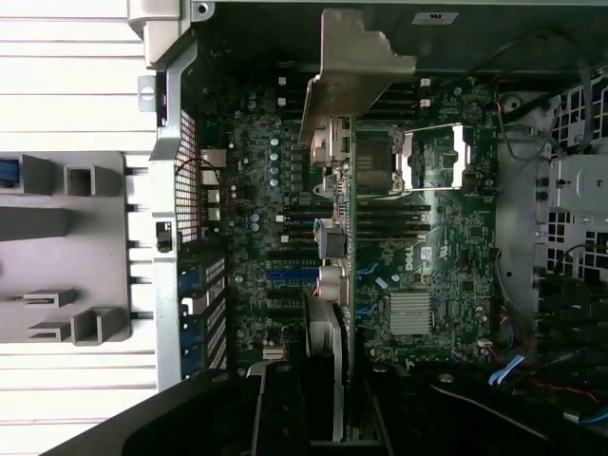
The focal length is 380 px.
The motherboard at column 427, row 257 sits 396 mm from the camera.
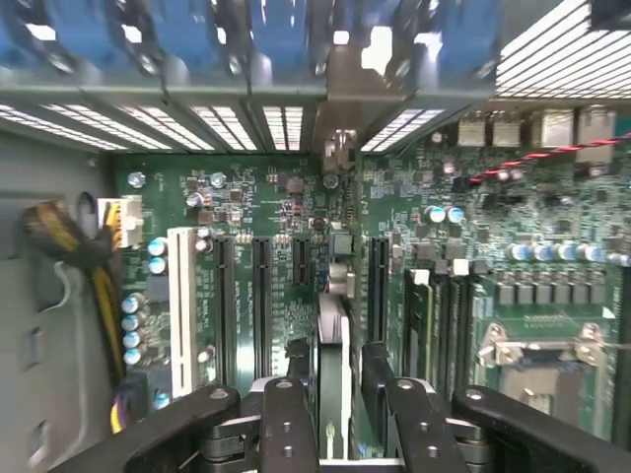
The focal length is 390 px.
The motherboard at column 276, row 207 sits 204 mm from the camera.
